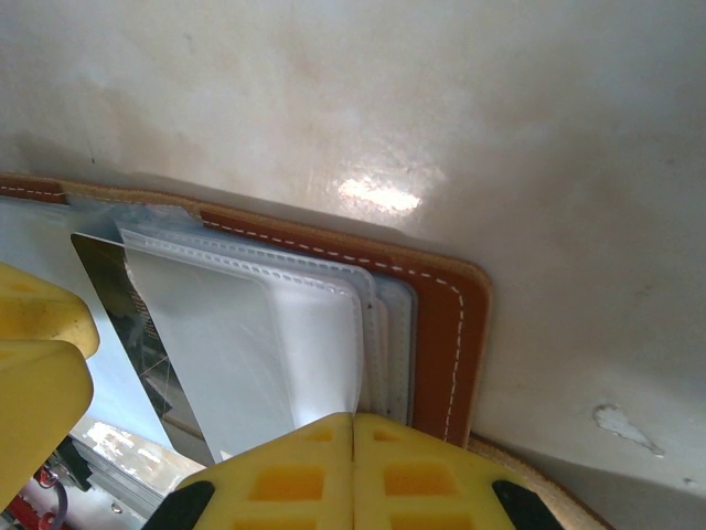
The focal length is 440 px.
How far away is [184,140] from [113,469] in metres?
0.281

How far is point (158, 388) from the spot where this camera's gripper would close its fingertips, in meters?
0.062

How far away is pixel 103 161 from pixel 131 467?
216mm

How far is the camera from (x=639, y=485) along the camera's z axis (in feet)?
0.246

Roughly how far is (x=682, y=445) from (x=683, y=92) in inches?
2.11

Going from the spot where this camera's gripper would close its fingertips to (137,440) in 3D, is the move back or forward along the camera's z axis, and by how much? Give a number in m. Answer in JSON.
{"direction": "forward", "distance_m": 0.115}

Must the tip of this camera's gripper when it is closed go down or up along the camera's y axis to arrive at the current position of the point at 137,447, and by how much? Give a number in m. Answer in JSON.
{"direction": "down", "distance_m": 0.054}

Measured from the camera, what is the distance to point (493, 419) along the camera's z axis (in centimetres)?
8.4

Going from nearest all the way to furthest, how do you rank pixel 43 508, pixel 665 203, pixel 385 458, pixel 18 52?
pixel 665 203
pixel 385 458
pixel 18 52
pixel 43 508

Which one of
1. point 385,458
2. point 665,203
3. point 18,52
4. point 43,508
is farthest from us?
point 43,508

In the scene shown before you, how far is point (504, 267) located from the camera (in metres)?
0.065

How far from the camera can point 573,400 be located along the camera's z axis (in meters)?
0.072

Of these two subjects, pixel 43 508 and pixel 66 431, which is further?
pixel 43 508

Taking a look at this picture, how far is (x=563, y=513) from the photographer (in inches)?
3.36

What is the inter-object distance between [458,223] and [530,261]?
12mm

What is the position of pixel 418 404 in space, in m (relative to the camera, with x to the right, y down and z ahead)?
(0.013, 0.026, 0.084)

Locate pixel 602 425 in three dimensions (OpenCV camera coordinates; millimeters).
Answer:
(42, 26, 72)

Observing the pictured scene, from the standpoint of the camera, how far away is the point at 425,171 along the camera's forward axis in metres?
0.062

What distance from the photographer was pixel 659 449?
6.9cm

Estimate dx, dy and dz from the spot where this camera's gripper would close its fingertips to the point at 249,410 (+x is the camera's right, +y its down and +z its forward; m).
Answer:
(-0.025, -0.002, 0.011)

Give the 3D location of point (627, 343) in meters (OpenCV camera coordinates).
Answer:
(0.039, 0.011, 0.062)

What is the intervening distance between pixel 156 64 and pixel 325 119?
0.035 metres

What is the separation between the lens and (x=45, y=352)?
0.268 ft

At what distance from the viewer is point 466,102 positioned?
0.054 meters

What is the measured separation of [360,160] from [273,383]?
0.170 ft

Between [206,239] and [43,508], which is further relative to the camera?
[43,508]
